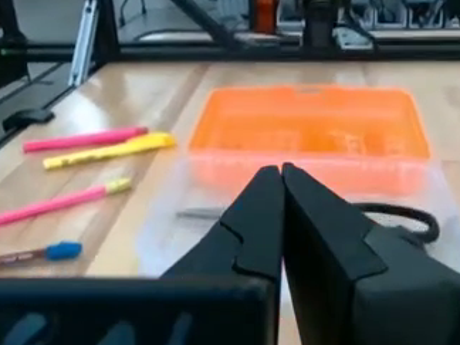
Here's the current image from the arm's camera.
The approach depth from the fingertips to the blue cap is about 18.7 cm.
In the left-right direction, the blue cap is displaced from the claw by 13.7 cm to the left.
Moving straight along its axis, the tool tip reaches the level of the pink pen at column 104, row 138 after 37.5 cm.
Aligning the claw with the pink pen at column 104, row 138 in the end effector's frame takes 15.7 cm to the left and 16.2 cm down.
